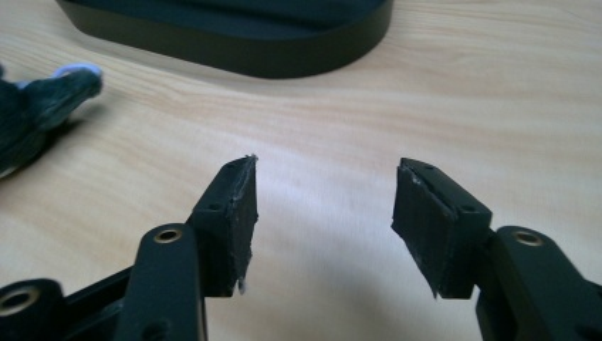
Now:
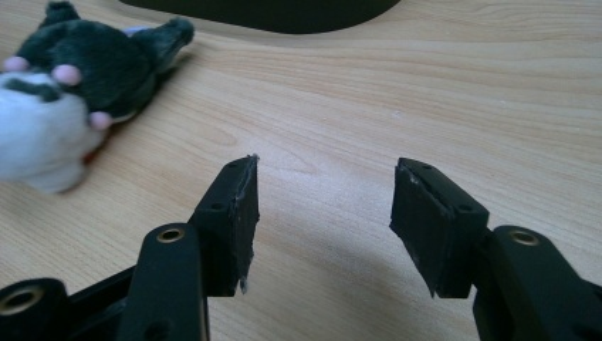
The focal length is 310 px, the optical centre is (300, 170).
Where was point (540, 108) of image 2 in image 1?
[518, 174]
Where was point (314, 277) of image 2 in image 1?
out of view
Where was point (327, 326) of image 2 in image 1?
out of view
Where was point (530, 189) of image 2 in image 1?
hidden
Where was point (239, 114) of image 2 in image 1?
[206, 172]
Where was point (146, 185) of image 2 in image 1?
[100, 258]
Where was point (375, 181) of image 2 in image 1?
[352, 257]
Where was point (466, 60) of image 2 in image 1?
[444, 116]
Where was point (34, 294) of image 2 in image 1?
on the gripper
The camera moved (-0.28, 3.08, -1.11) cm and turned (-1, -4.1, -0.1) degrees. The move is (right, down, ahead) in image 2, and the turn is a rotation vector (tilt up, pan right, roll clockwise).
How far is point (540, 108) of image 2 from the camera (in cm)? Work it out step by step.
Match in image 1: (518, 174)
Lens distortion: small
Corrected for the turn = (518, 174) rotated by (1, 4.1, 0.1) degrees = (553, 169)
Parallax in y = 169 - 108 = 61 px
Pixels from centre = 169 - 170 = -1 px
Depth = (focal length * move down - pixels from centre * move ahead) / parallax = (310 * 3.08 - (-1) * (-1.11)) / 61 = (954.8 - 1.11) / 61 = 953.69 / 61 = 15.6 cm
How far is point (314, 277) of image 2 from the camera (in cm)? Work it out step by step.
Match in image 1: out of view, so can't triangulate
Estimated depth: about 12.5 cm
